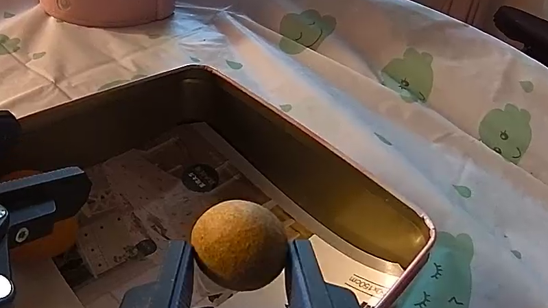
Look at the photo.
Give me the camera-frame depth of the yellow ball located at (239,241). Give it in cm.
11 cm.
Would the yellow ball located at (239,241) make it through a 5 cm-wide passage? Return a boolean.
True
